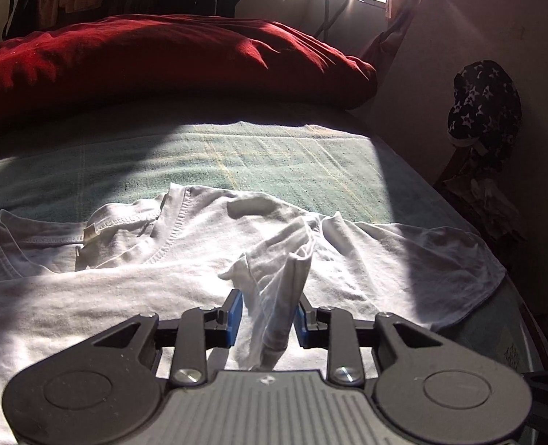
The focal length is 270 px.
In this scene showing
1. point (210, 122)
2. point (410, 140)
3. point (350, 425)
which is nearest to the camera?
point (350, 425)

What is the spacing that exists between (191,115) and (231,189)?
0.581ft

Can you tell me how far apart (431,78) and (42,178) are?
65.08 inches

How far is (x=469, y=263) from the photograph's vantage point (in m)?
0.336

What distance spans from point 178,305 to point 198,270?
3.2 cm

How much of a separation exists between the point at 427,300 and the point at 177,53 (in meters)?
0.483

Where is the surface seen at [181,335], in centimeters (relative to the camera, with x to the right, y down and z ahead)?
(-2.9, 3.5, 7.7)

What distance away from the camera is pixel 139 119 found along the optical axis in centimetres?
32.6

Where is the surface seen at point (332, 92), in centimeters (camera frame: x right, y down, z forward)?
(13.8, -30.4, 57.6)

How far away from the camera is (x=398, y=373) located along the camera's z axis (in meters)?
0.057

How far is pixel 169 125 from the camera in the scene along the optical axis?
13.11 inches

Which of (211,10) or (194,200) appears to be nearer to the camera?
(194,200)

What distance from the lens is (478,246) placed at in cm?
39.6

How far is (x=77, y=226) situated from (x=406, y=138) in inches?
63.24

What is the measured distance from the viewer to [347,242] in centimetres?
25.9

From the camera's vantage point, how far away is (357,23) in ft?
5.057

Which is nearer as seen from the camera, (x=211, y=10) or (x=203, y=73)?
(x=203, y=73)

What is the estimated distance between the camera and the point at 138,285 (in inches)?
6.43

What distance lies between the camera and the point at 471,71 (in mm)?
711

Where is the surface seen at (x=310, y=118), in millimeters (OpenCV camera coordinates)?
(73, -204, 505)

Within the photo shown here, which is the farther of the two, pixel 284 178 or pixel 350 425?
pixel 284 178

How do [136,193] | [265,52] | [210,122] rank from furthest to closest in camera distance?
[265,52], [210,122], [136,193]

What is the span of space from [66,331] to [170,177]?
0.181m
